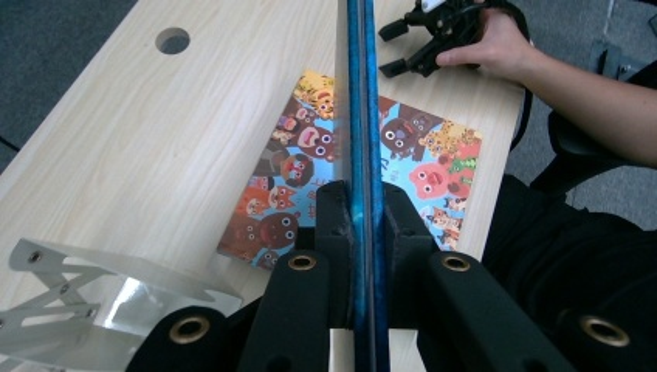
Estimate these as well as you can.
Question: Estimate the distance between the camera and the surface at x=481, y=28.
Answer: 17.0 inches from the camera.

Question: Compute the depth of the surface at x=445, y=304 in camera coordinates.
Answer: It's roughly 2.4 inches from the lens.

Question: Estimate how far from the lens the surface at x=178, y=75 is.
Answer: Maybe 18.9 inches.

Question: Would the surface at x=564, y=27 be more than 40 inches from the camera in this shot?
Answer: yep

Question: From where the camera is, is the surface at x=27, y=205 the more distant one compared to the surface at x=597, y=149?
Answer: nope

